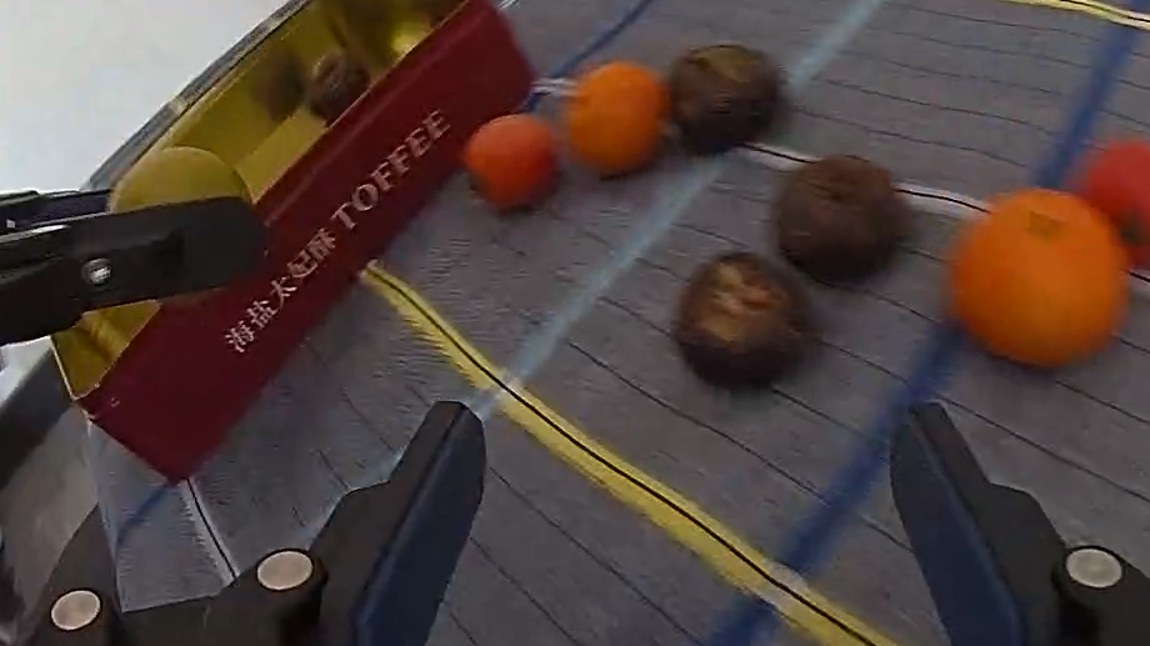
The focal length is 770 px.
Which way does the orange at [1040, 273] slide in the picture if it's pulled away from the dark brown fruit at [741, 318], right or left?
Right

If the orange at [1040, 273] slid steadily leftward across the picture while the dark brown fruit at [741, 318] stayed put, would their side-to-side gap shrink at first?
Yes

